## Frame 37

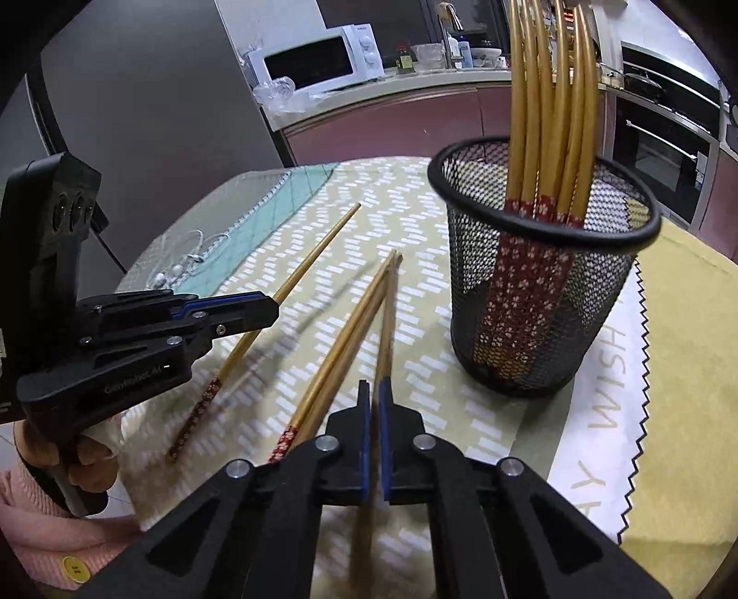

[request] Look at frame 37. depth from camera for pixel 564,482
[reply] Approximately 91mm
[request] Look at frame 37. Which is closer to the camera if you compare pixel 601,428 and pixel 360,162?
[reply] Pixel 601,428
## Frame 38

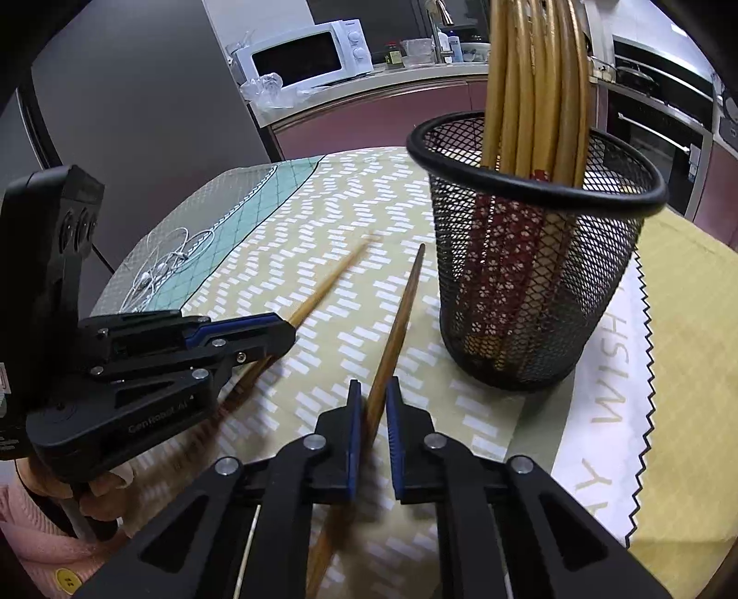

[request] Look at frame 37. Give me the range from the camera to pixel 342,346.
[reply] Approximately 169mm
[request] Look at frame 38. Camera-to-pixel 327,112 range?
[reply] Approximately 631mm
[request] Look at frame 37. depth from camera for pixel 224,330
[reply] Approximately 132mm
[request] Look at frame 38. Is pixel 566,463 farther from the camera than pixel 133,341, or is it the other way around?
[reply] Pixel 133,341
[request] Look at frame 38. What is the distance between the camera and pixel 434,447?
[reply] Approximately 76mm
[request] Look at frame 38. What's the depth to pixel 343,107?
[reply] Approximately 638mm
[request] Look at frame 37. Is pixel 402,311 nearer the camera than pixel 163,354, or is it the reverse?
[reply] Pixel 163,354
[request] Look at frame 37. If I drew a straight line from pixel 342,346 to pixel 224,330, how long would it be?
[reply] Approximately 70mm
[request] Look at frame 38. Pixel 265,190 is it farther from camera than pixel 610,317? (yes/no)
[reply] Yes
